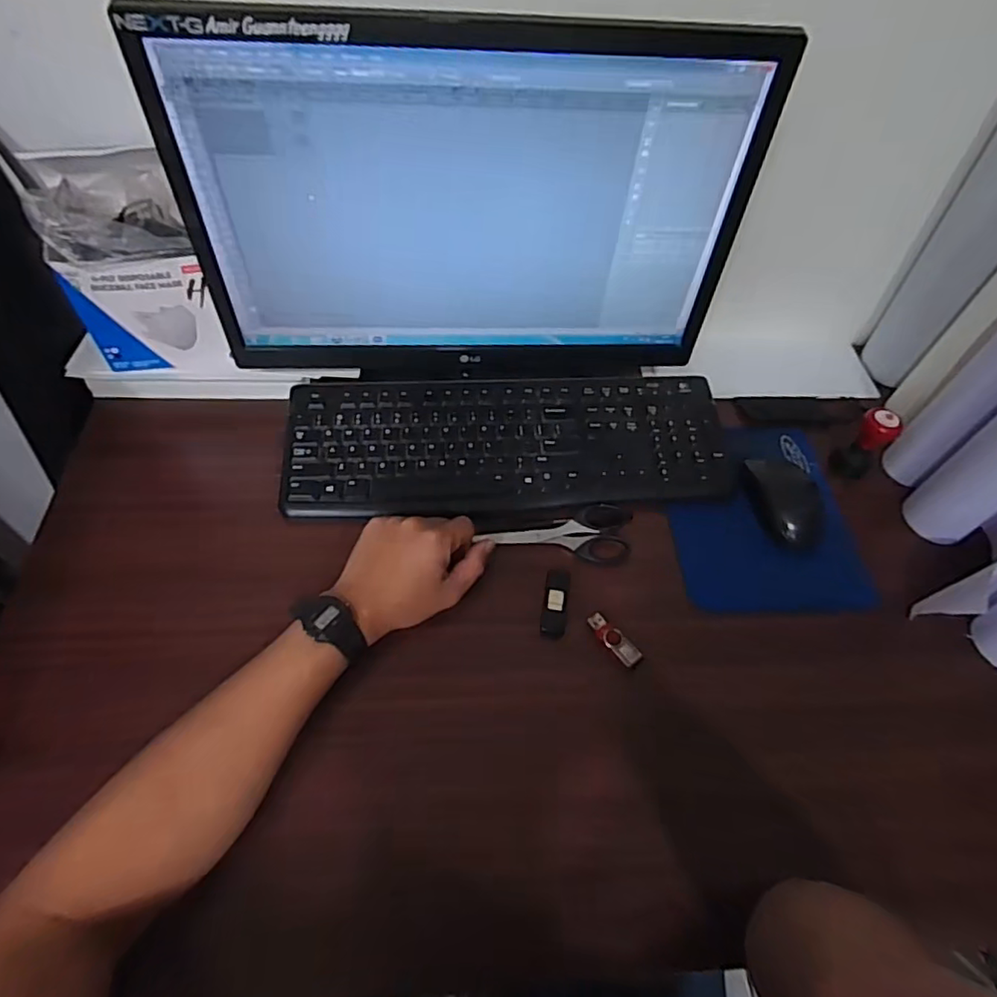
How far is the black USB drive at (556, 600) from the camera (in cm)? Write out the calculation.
Opposite edges: (558, 569), (551, 639)
Real size ≈ 6.2 cm
Size in pixels = √((558 - 551)² + (639 - 569)²) = 70 px
Focal length ≈ 600 px
Distance from the camera = focal length · real size / size in pixels = 600 · 6.2 / 70 = 53.1 cm
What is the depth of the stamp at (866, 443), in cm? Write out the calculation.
Opposite edges: (892, 411), (840, 476)
Real size ≈ 8.6 cm
Size in pixels = √((892 - 840)² + (476 - 411)²) = 83 px
Distance from the camera = focal length · real size / size in pixels = 600 · 8.6 / 83 = 62.2 cm
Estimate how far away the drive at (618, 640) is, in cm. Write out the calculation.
Opposite edges: (589, 615), (638, 664)
Real size ≈ 5.9 cm
Size in pixels = √((638 - 589)² + (664 - 615)²) = 69 px
Distance from the camera = focal length · real size / size in pixels = 600 · 5.9 / 69 = 51.3 cm
